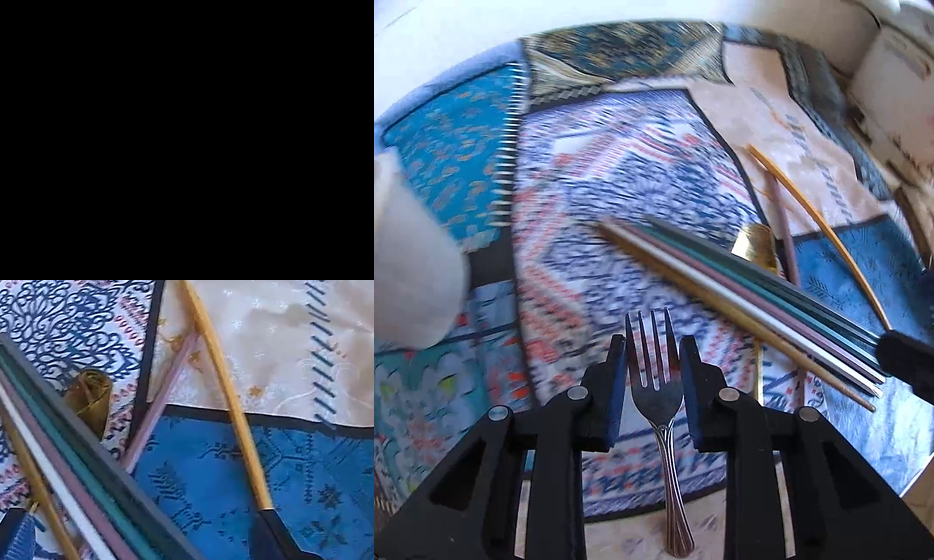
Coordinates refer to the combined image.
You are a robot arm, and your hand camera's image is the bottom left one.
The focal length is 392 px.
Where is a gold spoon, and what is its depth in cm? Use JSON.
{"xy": [90, 391], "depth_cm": 20.1}
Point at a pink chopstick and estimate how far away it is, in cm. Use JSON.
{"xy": [163, 394], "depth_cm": 21.0}
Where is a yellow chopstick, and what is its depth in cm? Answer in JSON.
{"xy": [235, 407], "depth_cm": 19.7}
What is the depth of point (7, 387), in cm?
21.6
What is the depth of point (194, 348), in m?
0.22
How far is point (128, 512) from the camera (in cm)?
18.1
